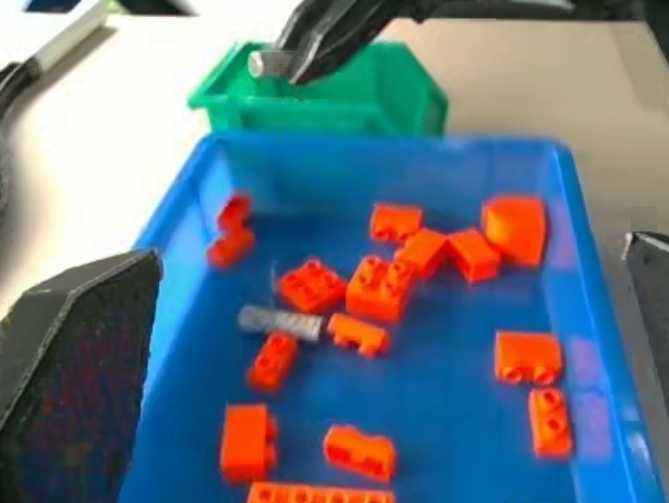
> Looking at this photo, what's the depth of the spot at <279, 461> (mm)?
About 289mm from the camera.
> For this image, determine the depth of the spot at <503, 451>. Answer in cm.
28.5cm from the camera.
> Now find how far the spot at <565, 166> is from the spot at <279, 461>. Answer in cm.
Roughly 21.4cm in a straight line.
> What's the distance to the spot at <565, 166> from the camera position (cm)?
Its depth is about 35.8cm.
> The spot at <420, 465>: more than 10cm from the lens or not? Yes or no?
yes
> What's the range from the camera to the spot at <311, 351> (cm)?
About 33.6cm.
